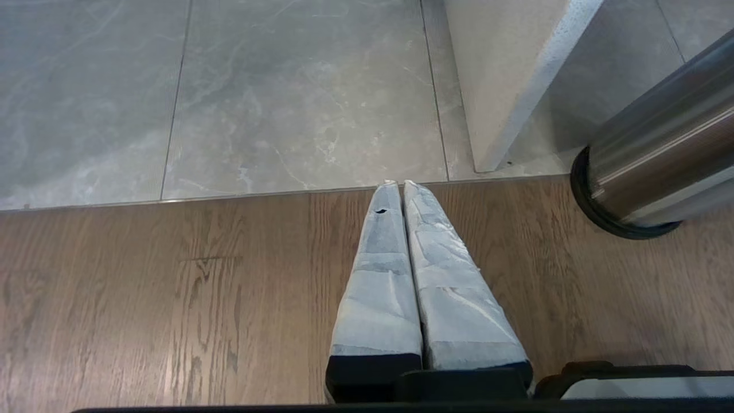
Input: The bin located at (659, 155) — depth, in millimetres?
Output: 583 millimetres
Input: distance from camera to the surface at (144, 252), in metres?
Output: 0.749 metres
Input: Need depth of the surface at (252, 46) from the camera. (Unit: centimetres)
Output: 95.8 centimetres
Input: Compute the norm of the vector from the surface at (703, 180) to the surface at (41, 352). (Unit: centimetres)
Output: 115.2 centimetres
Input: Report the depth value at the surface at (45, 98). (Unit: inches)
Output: 35.3 inches
